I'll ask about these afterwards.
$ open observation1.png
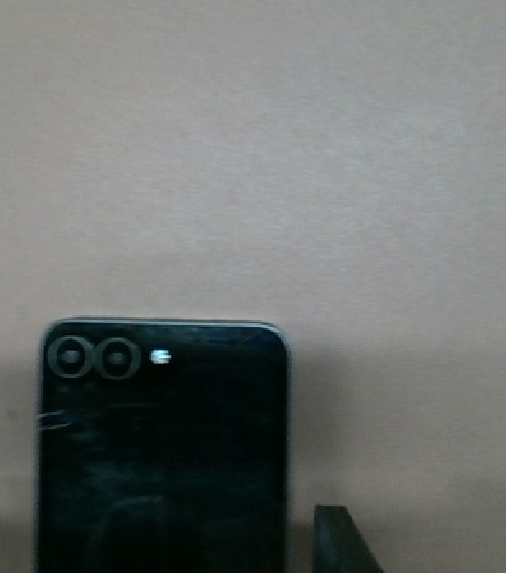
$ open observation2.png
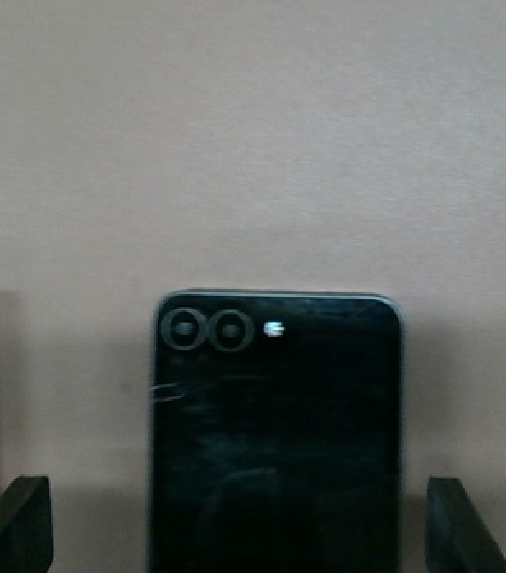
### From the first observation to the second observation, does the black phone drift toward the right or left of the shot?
Right.

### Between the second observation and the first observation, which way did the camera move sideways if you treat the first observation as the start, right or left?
Left.

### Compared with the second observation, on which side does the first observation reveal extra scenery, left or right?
Right.

